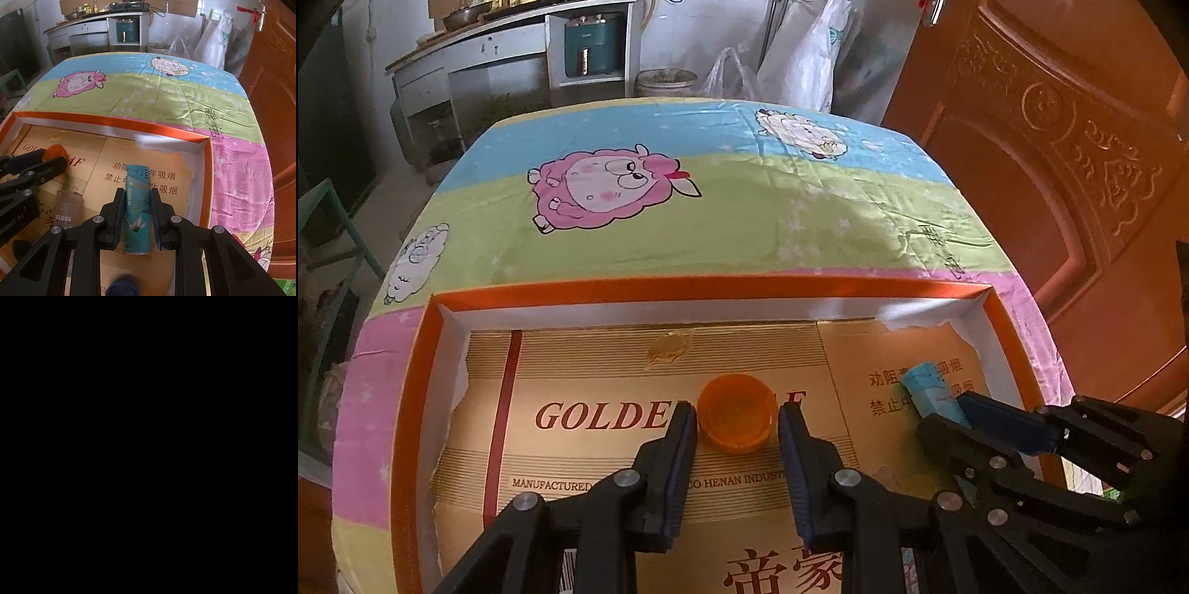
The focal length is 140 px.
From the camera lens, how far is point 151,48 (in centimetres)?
127.6

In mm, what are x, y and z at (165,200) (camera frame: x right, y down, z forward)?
(16, 48, 124)

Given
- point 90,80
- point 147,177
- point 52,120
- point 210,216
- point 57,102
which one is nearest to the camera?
point 210,216

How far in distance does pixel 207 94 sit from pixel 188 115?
82mm

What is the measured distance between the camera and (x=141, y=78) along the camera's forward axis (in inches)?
9.52

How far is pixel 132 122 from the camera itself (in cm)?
13.9

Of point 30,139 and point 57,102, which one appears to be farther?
point 57,102

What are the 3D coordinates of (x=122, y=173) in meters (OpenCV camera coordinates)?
(-0.026, 0.026, 0.137)

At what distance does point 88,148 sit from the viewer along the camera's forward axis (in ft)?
0.50

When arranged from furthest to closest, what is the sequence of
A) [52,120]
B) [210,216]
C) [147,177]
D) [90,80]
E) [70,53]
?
1. [70,53]
2. [90,80]
3. [52,120]
4. [147,177]
5. [210,216]

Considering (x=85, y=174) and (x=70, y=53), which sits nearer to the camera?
(x=85, y=174)

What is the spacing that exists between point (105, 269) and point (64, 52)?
6.619 ft

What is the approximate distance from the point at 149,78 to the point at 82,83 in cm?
13.0

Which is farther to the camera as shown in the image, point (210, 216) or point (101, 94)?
point (101, 94)

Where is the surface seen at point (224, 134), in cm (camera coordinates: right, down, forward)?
(11.0, -2.1, 18.0)

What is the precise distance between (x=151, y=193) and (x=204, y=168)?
0.180 feet

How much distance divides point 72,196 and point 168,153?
10.4 centimetres

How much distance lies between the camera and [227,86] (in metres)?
0.26

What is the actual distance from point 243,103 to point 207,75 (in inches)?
4.11

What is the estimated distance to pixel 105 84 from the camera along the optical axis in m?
0.23

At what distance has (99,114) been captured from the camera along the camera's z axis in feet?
0.61

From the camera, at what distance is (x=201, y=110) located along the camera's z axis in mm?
203

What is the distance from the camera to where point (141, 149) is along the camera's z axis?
15.5cm
